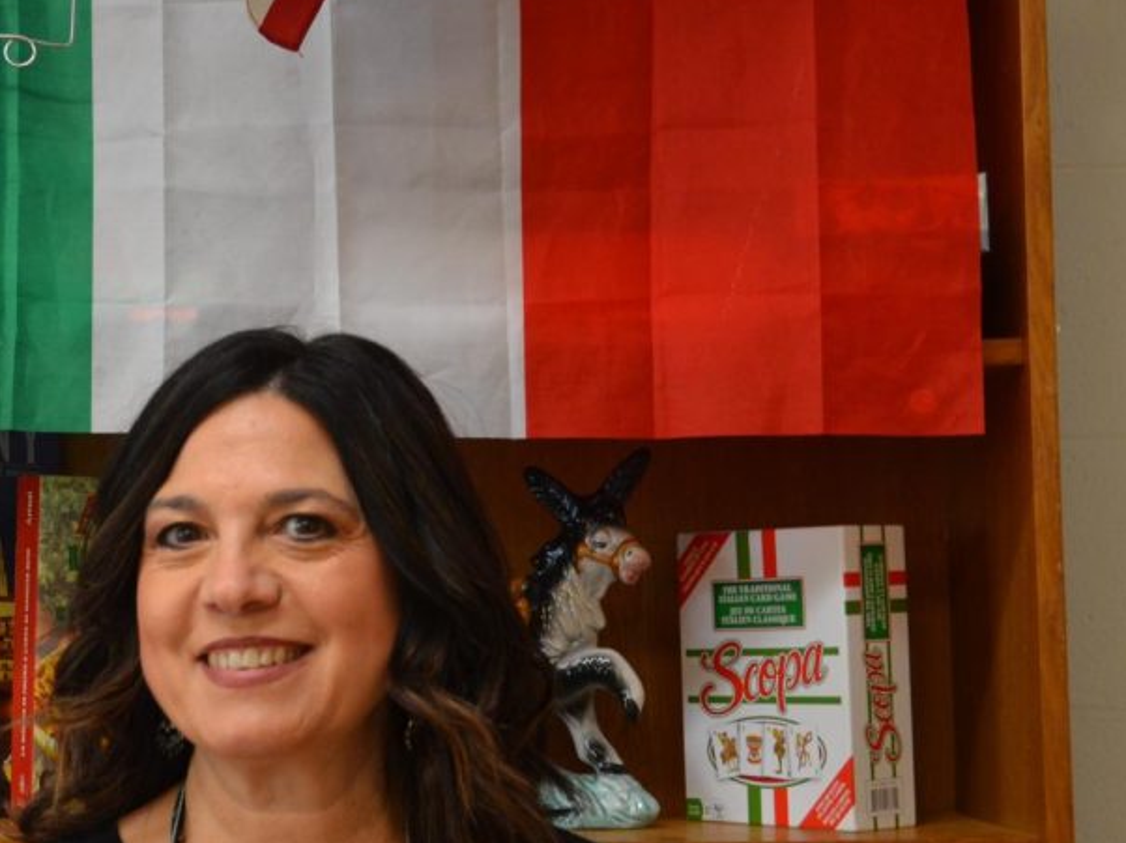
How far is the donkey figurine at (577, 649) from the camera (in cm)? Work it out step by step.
Endpoints: (627, 455), (637, 829)
Real span ≈ 35.9 cm
Apparent span = sqrt((637 - 627)^2 + (829 - 455)^2) = 374 px
Focal length ≈ 1810 px
Distance from the camera = focal length * real span / apparent span = 1810 * 35.9 / 374 = 173.7 cm
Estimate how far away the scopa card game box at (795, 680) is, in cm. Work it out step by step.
Endpoints: (807, 526), (807, 831)
Real span ≈ 28.8 cm
Apparent span = 831 - 526 = 305 px
Distance from the camera = focal length * real span / apparent span = 1810 * 28.8 / 305 = 170.9 cm
